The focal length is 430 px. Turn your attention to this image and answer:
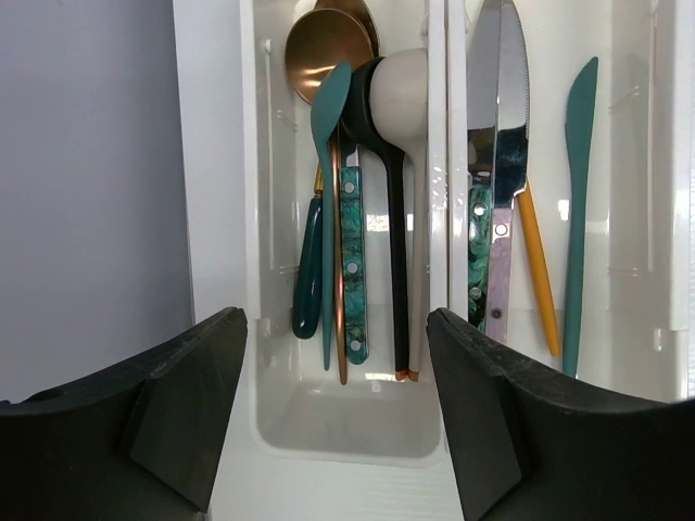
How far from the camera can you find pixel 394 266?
0.784 ft

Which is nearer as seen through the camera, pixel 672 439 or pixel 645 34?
pixel 672 439

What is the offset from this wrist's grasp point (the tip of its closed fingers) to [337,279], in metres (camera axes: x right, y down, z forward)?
(-0.002, -0.009, 0.099)

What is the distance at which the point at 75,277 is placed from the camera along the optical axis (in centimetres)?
22.6

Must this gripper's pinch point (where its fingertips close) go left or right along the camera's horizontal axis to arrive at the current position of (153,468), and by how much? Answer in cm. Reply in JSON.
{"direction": "left", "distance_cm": 3.2}

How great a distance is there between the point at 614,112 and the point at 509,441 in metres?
0.22

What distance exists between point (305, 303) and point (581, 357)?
15.9cm

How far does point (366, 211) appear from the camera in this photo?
0.25 metres

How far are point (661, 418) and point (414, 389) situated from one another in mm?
219

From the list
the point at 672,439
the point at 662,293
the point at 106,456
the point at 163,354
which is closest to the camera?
the point at 672,439

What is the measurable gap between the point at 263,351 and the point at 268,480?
0.372ft

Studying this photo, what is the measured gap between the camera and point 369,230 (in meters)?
0.25

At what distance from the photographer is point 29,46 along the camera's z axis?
206 mm

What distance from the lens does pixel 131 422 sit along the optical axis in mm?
74

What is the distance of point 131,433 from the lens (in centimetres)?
7.4

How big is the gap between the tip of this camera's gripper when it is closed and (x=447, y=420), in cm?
5.3

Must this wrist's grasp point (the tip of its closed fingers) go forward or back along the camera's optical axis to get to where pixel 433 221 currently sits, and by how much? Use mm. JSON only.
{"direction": "forward", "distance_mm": 42}

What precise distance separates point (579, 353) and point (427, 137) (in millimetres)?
146

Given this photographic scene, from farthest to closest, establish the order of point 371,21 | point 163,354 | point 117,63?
1. point 117,63
2. point 371,21
3. point 163,354

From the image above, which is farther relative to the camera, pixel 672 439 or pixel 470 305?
pixel 470 305

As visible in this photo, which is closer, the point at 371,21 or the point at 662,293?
the point at 662,293

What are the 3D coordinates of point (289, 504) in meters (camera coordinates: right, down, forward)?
(-0.040, 0.156, 0.276)

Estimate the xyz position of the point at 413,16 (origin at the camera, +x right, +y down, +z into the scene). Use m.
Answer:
(0.036, -0.145, 0.245)

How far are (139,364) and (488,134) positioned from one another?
0.691 feet

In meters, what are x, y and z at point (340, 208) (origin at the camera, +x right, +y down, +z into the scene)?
(-0.006, -0.033, 0.245)

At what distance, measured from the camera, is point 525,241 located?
0.24 metres

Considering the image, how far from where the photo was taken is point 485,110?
23.6 cm
